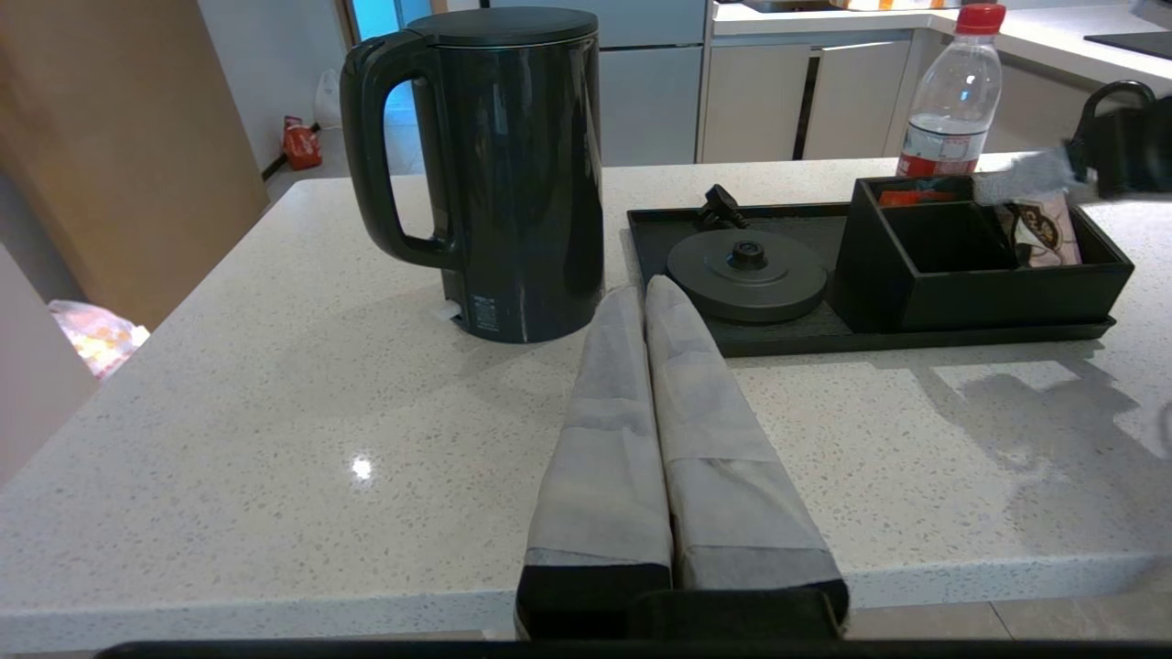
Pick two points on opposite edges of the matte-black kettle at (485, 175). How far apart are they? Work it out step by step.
Physical size ≈ 17.4 cm
Opposite edges: (352, 179), (601, 172)
Size in the image = sqrt((601 - 352)^2 + (179 - 172)^2) = 249 px
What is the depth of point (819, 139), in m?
1.98
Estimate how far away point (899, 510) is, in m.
0.35
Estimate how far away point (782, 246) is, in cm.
55.9
